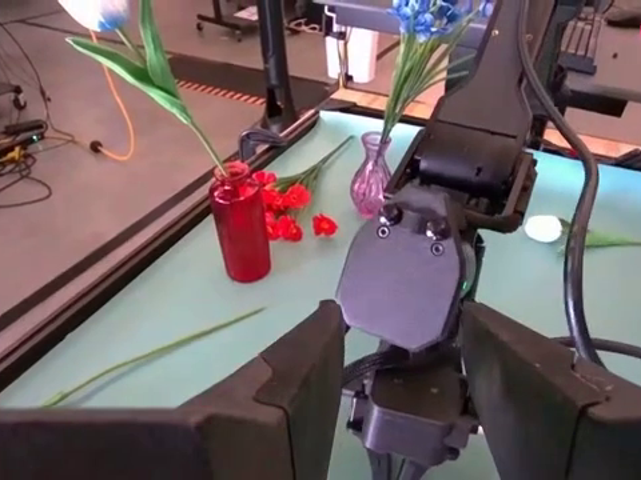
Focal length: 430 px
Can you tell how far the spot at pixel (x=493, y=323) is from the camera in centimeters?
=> 8.6 cm
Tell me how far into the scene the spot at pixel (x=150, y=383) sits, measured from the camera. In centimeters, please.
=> 40.8 cm
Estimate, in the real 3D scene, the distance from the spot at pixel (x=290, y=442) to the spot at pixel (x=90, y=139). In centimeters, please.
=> 293.2 cm
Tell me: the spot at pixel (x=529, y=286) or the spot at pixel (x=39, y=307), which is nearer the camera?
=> the spot at pixel (x=529, y=286)
